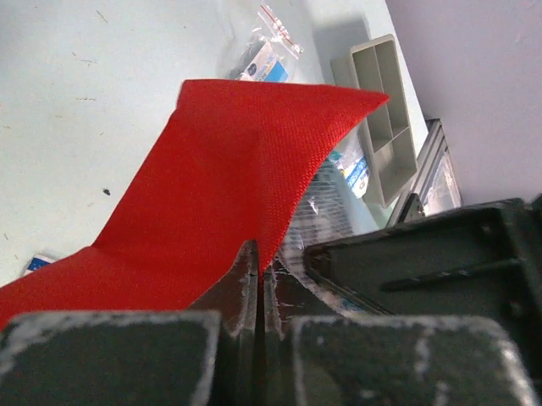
Q: Answer this for the image: the spot at pixel (81,146) closer to the camera than the red fabric pouch at pixel (227,178)?
A: Yes B: No
A: B
Q: How much distance lies between the red fabric pouch at pixel (227,178) and the grey divided tray at pixel (384,118), point to point?
A: 46.7 cm B: 75.6 cm C: 28.8 cm D: 122.5 cm
A: A
Q: What's the camera's distance to the grey divided tray at pixel (384,118)?
A: 28.4 cm B: 55.8 cm C: 20.2 cm D: 39.8 cm
A: B
Q: Let me know the depth of the spot at pixel (81,56).
A: 103.0 cm B: 26.8 cm C: 65.8 cm D: 42.0 cm
A: B
